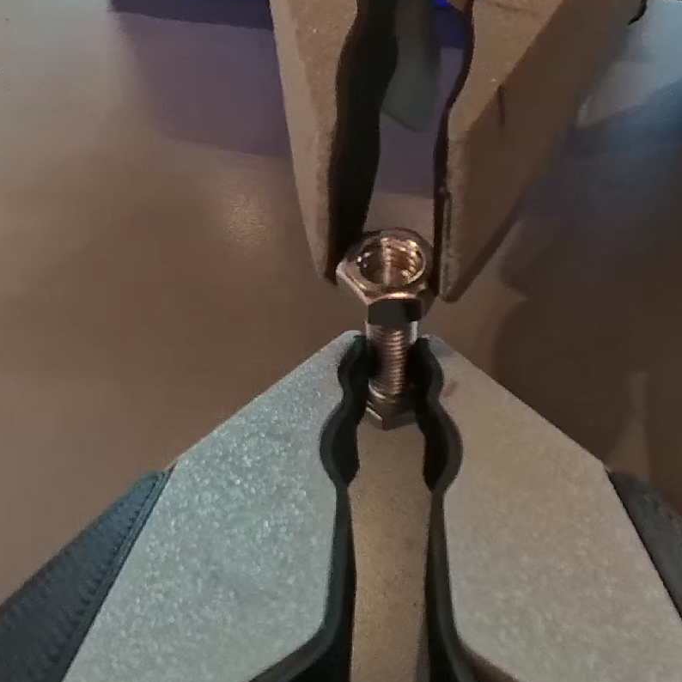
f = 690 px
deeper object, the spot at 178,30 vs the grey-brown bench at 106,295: The spot at 178,30
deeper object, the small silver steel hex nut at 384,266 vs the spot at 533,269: The spot at 533,269
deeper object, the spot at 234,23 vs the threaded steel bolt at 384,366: The spot at 234,23
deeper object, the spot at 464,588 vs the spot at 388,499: The spot at 388,499
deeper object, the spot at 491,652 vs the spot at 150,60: The spot at 150,60
